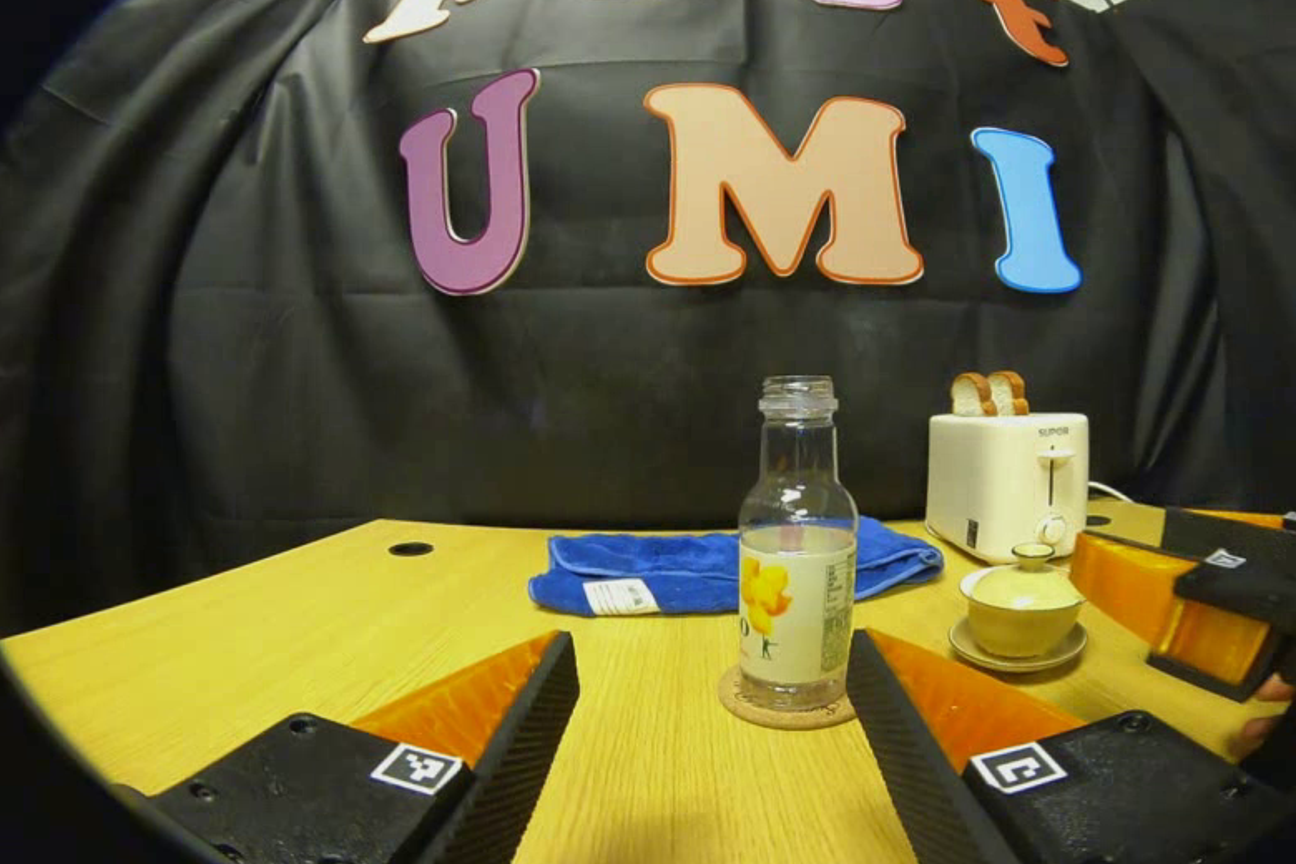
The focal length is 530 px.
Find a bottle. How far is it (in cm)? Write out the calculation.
Location: (800, 519)
Edge pixels: (740, 543), (856, 543)
Apparent size = 856 - 740 = 116 px
Real size ≈ 5.5 cm
Depth = focal length · real size / apparent size = 530 · 5.5 / 116 = 25.1 cm
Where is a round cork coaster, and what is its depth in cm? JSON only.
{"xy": [828, 713], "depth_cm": 22.9}
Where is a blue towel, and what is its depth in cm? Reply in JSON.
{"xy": [682, 564], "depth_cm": 44.4}
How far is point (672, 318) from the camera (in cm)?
59.8
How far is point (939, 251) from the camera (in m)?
0.612
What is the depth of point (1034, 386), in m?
0.620
